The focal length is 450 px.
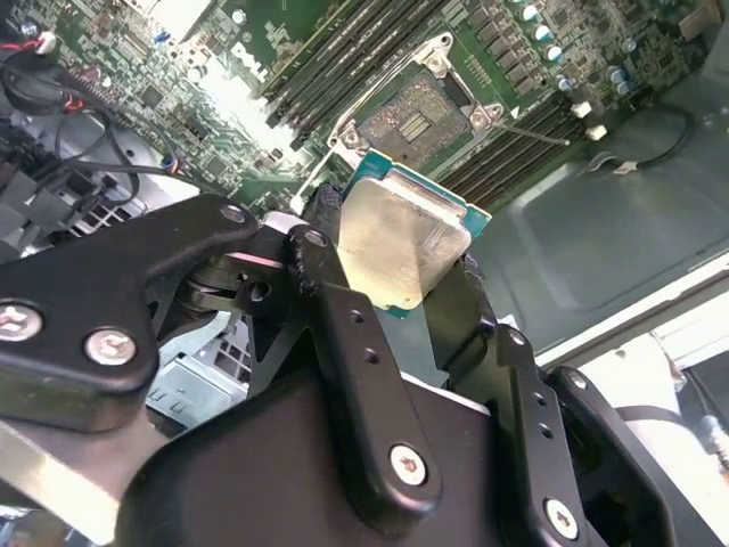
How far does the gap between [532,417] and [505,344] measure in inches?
1.09

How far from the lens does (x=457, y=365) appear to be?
0.418 ft

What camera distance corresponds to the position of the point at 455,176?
12.56 inches

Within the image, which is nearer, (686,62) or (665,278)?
(665,278)

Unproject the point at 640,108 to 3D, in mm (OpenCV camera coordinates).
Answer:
(181, -106, 291)

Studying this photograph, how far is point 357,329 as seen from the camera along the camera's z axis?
3.27 inches

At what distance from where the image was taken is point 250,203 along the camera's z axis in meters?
0.34

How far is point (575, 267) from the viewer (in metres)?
0.25

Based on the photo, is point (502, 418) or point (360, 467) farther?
point (502, 418)

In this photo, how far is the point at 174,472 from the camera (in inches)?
2.10

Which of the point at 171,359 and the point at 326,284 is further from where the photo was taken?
the point at 171,359

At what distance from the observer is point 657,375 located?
386 mm

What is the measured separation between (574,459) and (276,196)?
0.28m

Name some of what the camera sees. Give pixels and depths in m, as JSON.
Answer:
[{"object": "cpu", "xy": [399, 234], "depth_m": 0.142}]

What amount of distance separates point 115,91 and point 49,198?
8.6cm

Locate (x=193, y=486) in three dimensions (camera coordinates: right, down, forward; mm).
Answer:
(-20, 25, 53)

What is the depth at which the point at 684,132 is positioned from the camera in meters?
0.25

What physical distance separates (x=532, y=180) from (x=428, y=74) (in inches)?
4.22
